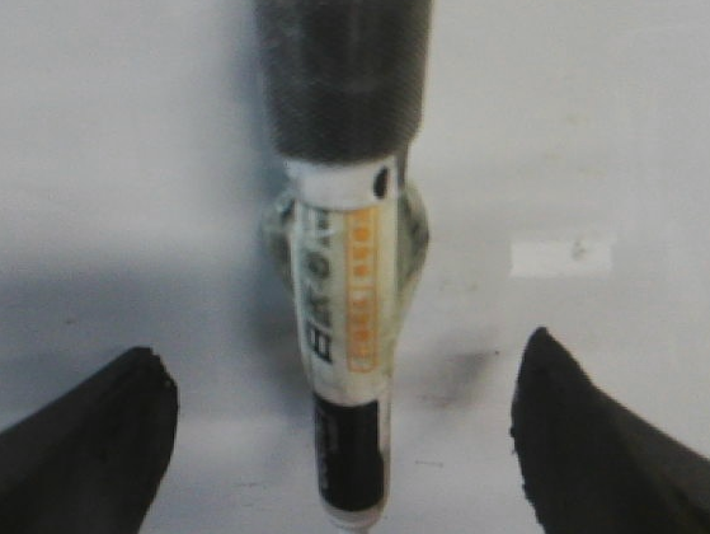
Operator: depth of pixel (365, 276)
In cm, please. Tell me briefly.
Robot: 9.1 centimetres or so.
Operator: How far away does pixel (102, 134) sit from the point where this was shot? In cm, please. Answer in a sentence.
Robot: The depth is 10.5 centimetres.
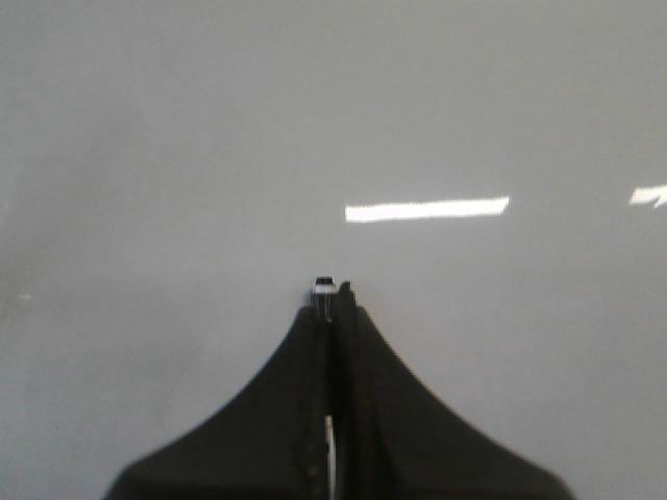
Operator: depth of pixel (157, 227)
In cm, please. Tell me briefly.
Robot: 42.1 centimetres or so.
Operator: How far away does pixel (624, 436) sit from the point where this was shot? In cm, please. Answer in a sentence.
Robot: The depth is 43.2 centimetres.
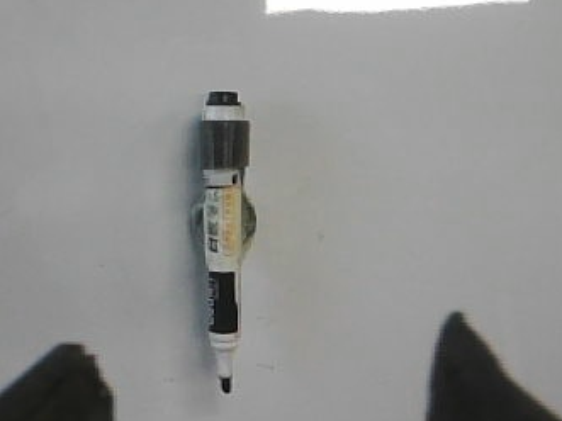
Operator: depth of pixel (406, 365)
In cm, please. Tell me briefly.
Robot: 41.5 centimetres or so.
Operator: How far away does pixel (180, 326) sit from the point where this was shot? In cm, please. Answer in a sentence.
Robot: The depth is 40.1 centimetres.
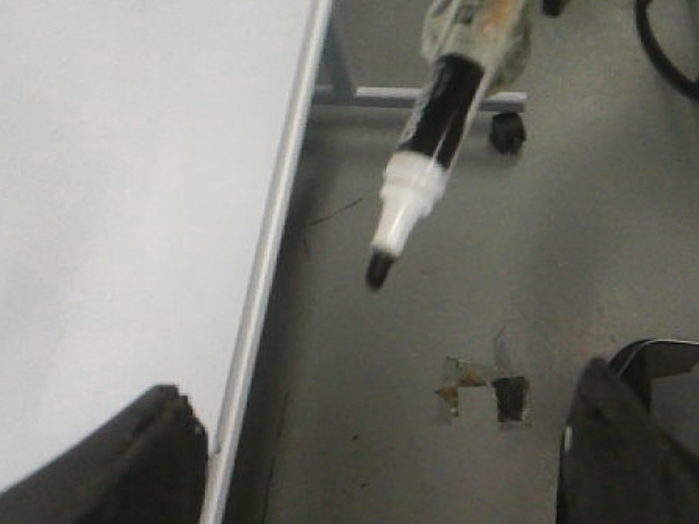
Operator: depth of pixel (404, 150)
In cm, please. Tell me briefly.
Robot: 17.7 centimetres or so.
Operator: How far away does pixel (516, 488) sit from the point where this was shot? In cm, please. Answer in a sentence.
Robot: The depth is 106.3 centimetres.
